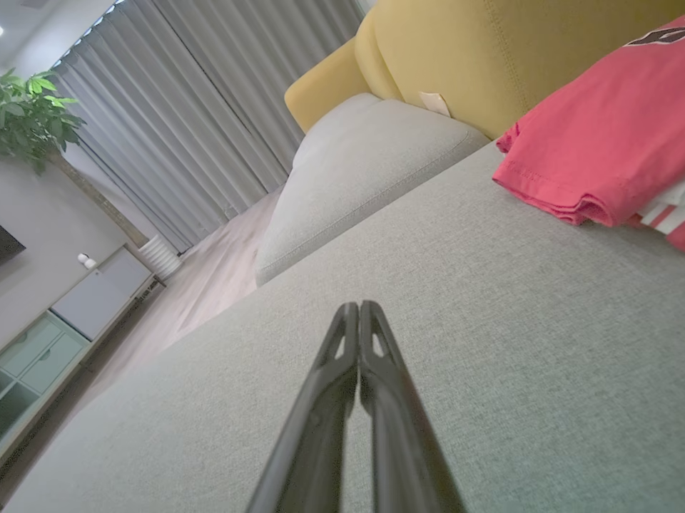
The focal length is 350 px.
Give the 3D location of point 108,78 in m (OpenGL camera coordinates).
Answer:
(-2.217, 1.689, -3.463)

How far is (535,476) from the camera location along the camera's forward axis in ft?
0.459

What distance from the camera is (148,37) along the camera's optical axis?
10.921 ft

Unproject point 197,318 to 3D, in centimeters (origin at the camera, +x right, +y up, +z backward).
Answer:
(-78.0, -33.7, -188.8)

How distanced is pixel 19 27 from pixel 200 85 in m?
1.515

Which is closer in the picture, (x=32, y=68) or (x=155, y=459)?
(x=155, y=459)

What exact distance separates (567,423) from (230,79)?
13.024 ft

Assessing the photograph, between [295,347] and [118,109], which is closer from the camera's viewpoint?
[295,347]

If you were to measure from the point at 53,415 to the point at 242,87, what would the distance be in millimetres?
3082

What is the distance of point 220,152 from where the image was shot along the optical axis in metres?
3.783

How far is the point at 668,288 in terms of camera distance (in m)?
0.164

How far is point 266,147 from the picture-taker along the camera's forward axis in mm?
3780

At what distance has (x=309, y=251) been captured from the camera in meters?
0.710

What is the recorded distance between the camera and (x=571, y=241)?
222mm

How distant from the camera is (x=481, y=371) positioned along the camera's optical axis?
188mm

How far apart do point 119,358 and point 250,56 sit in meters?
2.853

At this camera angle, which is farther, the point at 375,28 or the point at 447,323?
the point at 375,28

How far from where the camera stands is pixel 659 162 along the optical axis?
0.578 feet

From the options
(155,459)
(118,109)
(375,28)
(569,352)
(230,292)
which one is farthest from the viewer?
(118,109)

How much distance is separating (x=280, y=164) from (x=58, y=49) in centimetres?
221.2

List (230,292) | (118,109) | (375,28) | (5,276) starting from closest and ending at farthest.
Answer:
(375,28), (230,292), (5,276), (118,109)

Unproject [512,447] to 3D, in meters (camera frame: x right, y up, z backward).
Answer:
(0.079, -0.089, -0.152)

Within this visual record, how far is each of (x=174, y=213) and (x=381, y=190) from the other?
12.874ft
